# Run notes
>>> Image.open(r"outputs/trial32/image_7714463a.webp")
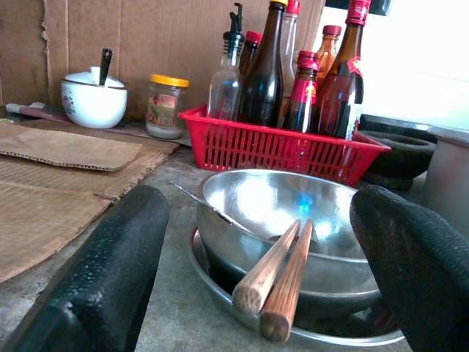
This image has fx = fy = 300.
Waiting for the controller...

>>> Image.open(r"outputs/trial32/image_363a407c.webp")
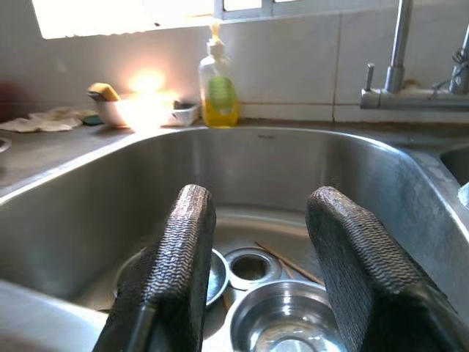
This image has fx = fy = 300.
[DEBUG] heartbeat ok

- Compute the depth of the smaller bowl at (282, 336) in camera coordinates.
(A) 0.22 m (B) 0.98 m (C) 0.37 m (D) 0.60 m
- C
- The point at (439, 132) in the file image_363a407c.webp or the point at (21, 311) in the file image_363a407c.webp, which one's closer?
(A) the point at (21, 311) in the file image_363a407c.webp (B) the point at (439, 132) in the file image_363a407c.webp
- A
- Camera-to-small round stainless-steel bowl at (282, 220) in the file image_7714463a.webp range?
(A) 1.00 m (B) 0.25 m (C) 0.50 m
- B
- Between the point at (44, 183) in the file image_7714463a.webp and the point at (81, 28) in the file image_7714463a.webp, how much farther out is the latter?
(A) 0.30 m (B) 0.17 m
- A
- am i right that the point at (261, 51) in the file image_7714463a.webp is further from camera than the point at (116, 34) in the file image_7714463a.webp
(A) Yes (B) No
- B
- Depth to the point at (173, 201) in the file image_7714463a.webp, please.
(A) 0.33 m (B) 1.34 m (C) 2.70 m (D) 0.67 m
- A
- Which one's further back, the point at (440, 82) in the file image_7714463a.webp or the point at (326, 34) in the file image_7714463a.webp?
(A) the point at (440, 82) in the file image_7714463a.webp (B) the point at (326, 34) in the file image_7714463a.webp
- A
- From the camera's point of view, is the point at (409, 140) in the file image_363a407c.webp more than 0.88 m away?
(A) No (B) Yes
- A
